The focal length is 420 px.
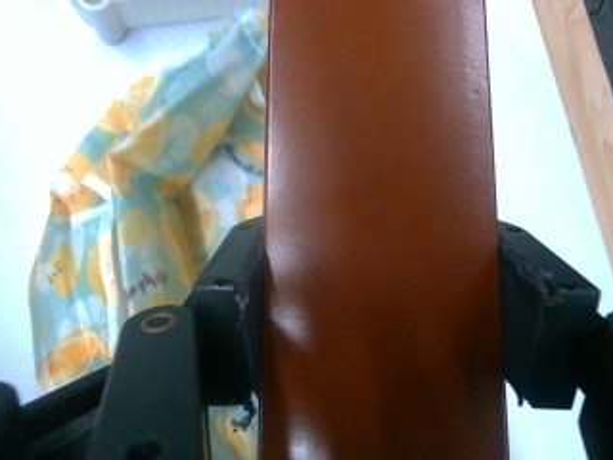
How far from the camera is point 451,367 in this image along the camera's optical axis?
0.073 meters

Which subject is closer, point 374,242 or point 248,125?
point 374,242

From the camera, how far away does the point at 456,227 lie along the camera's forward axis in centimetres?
7.6

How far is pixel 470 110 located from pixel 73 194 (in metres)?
0.241

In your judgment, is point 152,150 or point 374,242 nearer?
point 374,242

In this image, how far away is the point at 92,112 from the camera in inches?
10.67

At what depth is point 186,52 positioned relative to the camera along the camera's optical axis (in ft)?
0.939

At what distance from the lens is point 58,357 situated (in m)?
0.235

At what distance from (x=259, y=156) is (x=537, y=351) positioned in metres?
0.238

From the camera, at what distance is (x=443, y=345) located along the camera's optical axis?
0.073 m

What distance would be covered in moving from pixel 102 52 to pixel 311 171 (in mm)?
259

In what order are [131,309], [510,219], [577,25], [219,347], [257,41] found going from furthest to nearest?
1. [577,25]
2. [510,219]
3. [257,41]
4. [131,309]
5. [219,347]

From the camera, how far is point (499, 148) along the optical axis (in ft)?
1.060

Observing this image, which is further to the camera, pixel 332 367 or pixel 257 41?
pixel 257 41

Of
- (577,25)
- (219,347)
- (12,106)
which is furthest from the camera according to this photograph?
(577,25)

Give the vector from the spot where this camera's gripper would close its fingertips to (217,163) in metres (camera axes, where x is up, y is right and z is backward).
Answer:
(0.050, -0.074, -0.164)

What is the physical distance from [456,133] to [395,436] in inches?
2.25

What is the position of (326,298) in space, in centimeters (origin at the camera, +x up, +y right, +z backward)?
(-1.2, 0.4, -7.5)

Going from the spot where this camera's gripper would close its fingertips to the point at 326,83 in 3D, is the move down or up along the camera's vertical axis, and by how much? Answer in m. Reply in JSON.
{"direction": "up", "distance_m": 0.035}

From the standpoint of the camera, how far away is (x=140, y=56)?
0.920 feet

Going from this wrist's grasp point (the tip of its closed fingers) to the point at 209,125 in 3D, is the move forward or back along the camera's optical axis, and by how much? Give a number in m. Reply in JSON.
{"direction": "forward", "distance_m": 0.110}

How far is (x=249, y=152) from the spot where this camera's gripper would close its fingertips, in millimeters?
188

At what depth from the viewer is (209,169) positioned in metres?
0.273

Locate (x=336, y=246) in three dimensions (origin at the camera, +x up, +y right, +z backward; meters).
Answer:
(-0.003, 0.006, -0.077)

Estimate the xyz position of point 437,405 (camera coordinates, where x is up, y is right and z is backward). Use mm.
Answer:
(-31, 23, -72)

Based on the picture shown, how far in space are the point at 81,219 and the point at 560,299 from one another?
0.258m

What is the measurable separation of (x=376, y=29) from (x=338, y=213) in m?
0.039
